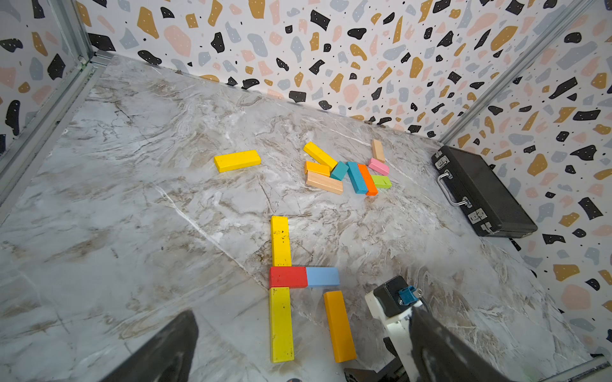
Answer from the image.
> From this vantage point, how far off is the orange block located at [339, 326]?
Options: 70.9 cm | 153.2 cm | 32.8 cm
32.8 cm
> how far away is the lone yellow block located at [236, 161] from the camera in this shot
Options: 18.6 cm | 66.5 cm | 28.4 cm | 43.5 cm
43.5 cm
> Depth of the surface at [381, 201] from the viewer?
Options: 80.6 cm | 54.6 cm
54.6 cm
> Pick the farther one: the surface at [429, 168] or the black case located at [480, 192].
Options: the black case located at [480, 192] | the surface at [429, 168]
the surface at [429, 168]
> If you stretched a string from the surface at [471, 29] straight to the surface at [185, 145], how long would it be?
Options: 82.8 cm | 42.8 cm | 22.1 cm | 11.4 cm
82.8 cm
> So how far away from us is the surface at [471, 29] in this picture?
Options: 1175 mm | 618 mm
618 mm
